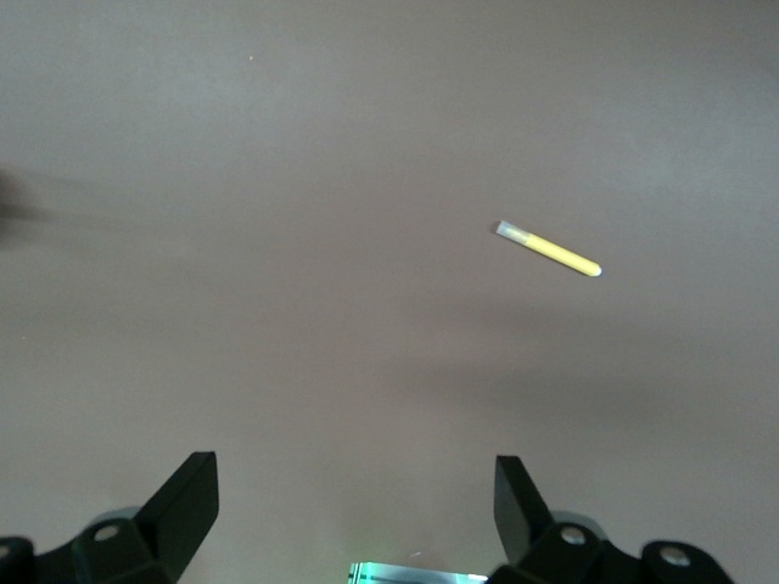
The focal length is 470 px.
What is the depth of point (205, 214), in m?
0.54
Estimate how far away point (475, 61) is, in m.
0.50
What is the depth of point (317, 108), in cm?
51.2
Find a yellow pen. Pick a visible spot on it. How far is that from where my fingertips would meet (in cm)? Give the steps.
Where the fingertips would meet: pixel (361, 465), depth ≈ 16.4 cm
Yellow pen: pixel (504, 230), depth ≈ 54.3 cm
Forward = object depth − fingertip depth = 54.3 − 16.4 = 37.9 cm
Right of the fingertips ≈ 14.0 cm
Down from the fingertips ≈ -13.3 cm
Straight-line distance = √(forward² + right² + down²) = √(37.9² + 14.0² + (-13.3)²) = 42.5 cm
